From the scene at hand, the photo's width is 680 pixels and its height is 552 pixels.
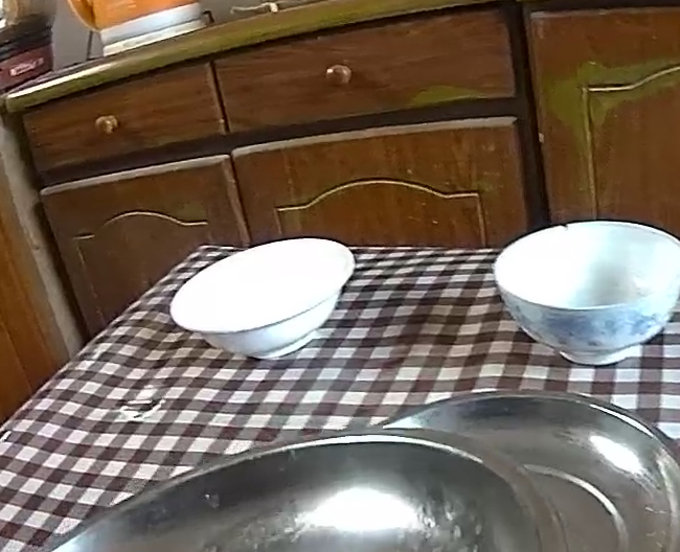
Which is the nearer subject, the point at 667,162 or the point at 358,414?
the point at 358,414

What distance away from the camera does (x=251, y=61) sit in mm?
910

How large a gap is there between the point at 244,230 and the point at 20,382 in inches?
20.02

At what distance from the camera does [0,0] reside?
1.212 m

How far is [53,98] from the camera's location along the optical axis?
106.3 centimetres

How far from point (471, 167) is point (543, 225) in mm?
104

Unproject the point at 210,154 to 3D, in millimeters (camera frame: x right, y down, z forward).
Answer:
(-169, -158, 992)

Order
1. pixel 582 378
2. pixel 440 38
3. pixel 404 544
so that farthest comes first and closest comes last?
1. pixel 440 38
2. pixel 582 378
3. pixel 404 544

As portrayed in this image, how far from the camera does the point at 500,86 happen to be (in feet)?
2.620

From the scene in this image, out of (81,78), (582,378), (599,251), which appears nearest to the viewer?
(582,378)

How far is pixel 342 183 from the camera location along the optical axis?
926 millimetres

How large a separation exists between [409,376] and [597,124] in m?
0.376

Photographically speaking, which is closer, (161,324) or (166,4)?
(161,324)

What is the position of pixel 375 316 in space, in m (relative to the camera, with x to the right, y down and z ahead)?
(0.028, 0.033, 0.636)

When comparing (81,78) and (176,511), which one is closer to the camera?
(176,511)

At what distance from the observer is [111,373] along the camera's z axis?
65.4cm

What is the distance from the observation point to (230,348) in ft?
1.975

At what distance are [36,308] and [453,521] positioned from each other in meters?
1.139

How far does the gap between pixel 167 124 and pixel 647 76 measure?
0.597 m

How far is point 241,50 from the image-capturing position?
2.986 feet

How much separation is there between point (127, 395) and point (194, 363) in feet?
0.204

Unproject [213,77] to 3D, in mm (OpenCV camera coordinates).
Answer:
(-162, -246, 941)

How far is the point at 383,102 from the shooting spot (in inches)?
33.96
